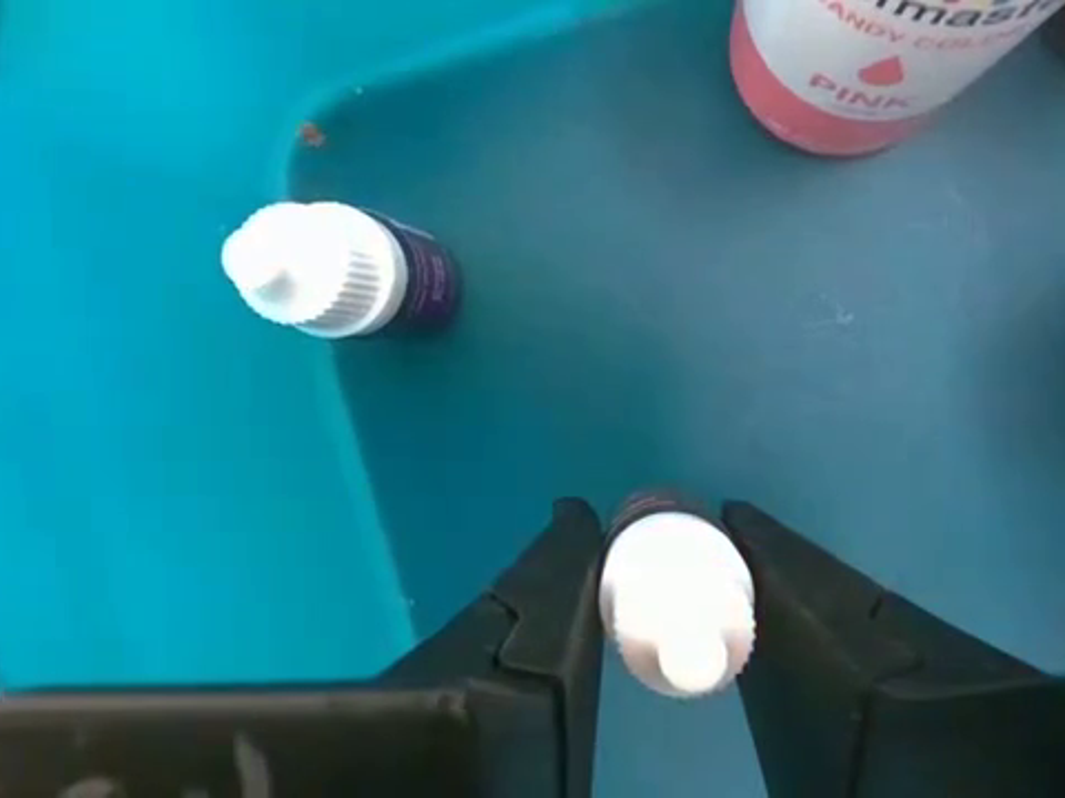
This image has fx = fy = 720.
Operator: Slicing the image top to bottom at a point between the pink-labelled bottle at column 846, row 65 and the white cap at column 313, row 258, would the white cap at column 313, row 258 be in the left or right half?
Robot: Left.
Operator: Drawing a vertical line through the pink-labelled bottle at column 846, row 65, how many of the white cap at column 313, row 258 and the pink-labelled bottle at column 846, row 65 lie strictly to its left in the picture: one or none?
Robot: One.
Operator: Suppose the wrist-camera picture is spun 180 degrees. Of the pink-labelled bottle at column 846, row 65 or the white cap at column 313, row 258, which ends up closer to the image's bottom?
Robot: The pink-labelled bottle.
